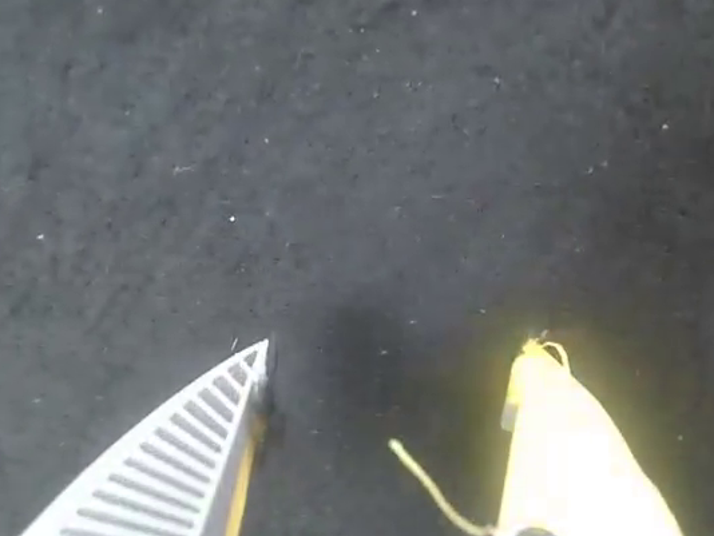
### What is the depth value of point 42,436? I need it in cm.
Roughly 14.7 cm.

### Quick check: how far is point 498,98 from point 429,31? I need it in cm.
Roughly 2.2 cm.

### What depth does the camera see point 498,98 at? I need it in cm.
Roughly 14.3 cm.

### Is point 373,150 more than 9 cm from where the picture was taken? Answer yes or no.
Yes.

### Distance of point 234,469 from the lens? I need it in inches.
Roughly 3.9 in.

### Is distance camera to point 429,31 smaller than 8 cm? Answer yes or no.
No.

